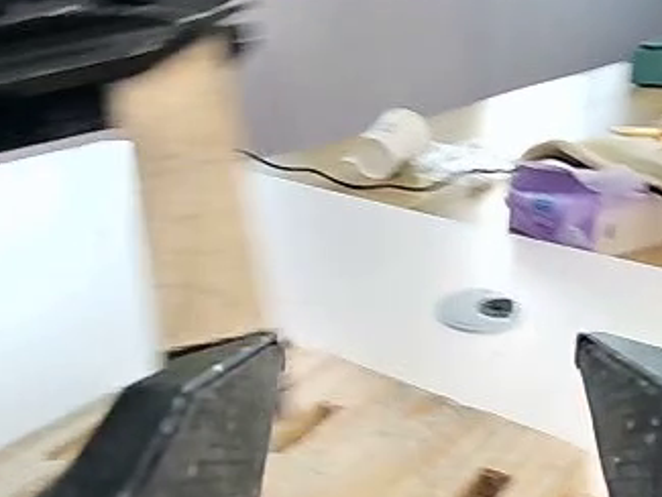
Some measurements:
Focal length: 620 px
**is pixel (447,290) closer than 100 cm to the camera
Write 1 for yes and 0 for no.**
1

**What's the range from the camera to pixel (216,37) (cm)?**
15.8

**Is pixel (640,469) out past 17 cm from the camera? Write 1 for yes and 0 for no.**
0

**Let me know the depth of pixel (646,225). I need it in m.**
0.491

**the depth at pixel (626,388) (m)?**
0.076

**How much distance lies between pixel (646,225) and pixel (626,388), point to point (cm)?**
47.2

